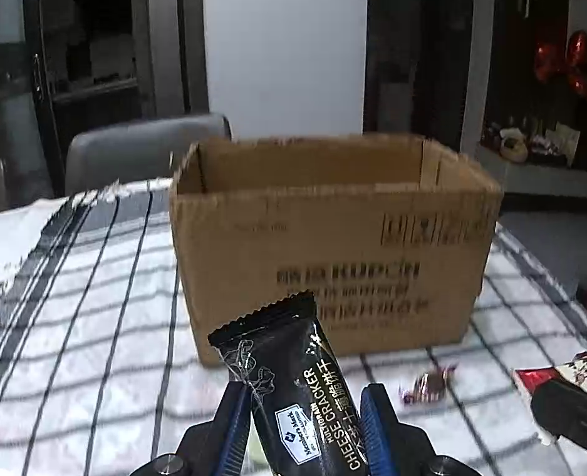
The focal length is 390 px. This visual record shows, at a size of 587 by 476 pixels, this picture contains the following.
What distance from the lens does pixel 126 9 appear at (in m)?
2.814

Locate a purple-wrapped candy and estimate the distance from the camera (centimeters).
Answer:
(426, 383), 26.6 centimeters

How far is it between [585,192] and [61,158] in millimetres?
3175

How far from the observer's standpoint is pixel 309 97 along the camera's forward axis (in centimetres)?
141.6

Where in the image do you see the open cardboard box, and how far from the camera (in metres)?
(334,246), 0.253 metres

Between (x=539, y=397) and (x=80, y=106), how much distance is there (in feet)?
12.086

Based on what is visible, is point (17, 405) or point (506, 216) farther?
point (506, 216)

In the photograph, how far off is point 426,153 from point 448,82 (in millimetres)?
2864

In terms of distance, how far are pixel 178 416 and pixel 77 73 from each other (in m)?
3.869

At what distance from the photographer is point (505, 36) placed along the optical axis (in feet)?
6.545

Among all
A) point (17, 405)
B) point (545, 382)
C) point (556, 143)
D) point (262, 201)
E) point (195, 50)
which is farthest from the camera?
point (556, 143)

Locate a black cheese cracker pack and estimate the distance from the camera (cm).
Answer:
(302,434), 10.5 cm

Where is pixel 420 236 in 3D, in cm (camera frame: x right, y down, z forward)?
(8.7, -0.2, 25.5)

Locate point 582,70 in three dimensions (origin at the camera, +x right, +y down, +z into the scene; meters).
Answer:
(1.978, -1.282, 1.952)

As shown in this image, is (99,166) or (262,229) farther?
(99,166)

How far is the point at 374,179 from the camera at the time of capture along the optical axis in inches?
15.19

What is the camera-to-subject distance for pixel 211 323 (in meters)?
0.276

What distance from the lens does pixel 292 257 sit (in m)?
0.255

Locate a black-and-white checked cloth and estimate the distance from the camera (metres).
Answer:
[90,341], 0.335 metres

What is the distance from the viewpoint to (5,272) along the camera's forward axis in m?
0.458

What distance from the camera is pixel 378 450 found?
0.083 m
